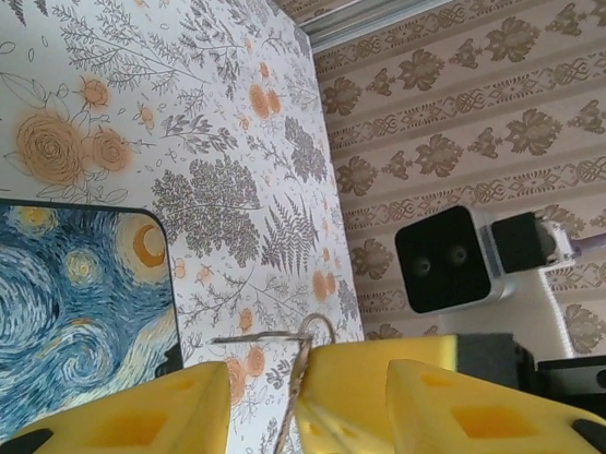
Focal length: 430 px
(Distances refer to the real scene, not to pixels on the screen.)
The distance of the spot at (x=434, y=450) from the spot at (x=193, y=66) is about 15 inches.
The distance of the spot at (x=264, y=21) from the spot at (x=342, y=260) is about 14 inches.
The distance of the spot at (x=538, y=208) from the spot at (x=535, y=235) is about 20 inches.
